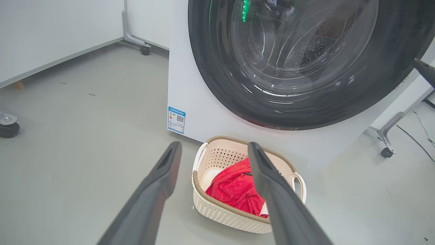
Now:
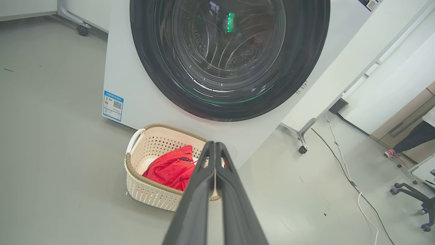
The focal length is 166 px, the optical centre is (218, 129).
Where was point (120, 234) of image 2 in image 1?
out of view
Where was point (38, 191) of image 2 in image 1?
[120, 203]
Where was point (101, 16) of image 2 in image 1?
[157, 35]
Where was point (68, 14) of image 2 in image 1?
[132, 38]
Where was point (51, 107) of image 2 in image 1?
[126, 124]
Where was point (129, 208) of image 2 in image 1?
[197, 221]
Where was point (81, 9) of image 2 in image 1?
[141, 32]
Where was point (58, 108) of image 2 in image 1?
[131, 125]
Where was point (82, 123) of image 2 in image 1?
[151, 137]
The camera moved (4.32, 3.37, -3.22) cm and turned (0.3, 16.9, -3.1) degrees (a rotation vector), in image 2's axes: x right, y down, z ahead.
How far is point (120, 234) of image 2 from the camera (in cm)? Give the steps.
In image 1: out of view, so can't triangulate
Estimated depth ≈ 40.6 cm
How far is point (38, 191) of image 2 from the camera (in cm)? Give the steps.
In image 1: (120, 203)
Lens distortion: too large to triangulate
Estimated depth ≈ 36.2 cm
